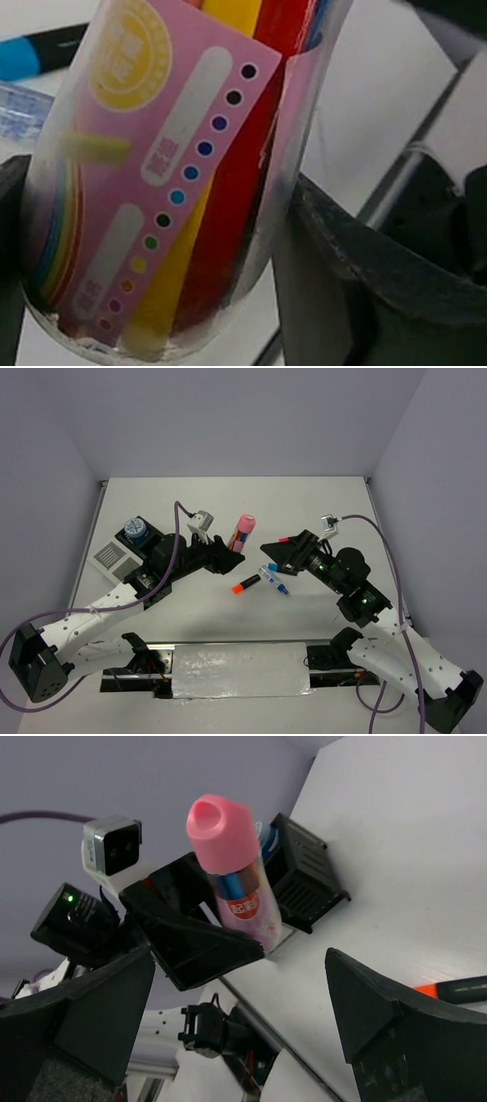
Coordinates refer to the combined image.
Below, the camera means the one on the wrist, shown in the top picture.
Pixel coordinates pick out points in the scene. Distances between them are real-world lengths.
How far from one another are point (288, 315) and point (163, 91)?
1.98 inches

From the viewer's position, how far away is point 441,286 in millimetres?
84

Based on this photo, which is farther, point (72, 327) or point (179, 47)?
point (72, 327)

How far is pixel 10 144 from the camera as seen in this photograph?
377mm

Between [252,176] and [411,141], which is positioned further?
[411,141]

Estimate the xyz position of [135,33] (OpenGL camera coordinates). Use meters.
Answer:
(-0.017, 0.024, -0.100)

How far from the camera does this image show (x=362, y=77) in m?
0.600

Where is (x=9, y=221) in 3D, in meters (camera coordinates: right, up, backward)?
(-0.044, -0.007, -0.120)

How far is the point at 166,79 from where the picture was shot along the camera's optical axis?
0.330 ft

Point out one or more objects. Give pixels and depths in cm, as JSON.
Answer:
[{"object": "cylinder", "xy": [209, 75], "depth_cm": 10.0}]

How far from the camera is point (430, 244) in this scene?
19.75 inches

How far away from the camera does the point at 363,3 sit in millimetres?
636

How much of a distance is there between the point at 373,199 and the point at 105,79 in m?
0.474

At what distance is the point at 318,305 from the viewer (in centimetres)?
9.9

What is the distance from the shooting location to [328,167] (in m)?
0.539

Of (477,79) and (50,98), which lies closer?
(50,98)

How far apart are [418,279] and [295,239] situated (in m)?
0.033

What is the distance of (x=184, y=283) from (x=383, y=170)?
48.6 cm
